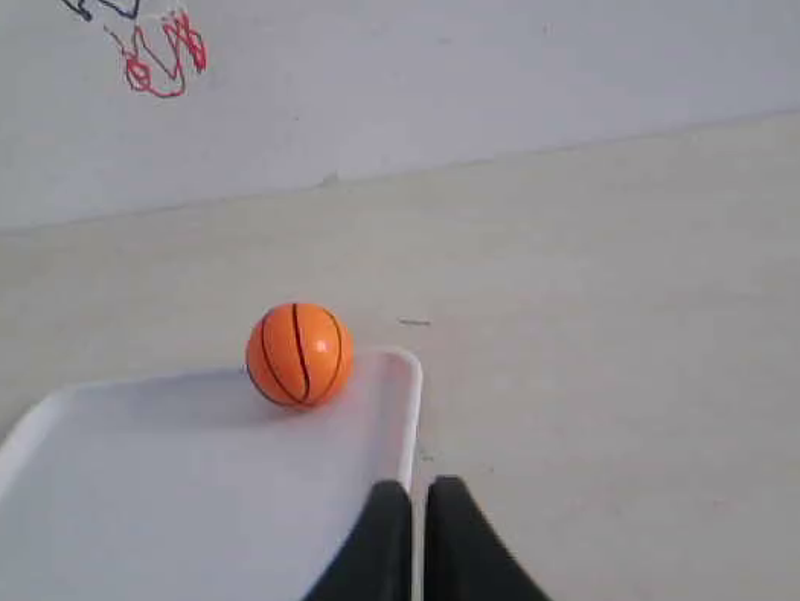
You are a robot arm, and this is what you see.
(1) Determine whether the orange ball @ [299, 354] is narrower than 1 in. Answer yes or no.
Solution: no
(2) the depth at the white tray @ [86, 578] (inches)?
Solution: 14.4
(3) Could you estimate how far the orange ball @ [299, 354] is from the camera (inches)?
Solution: 15.6
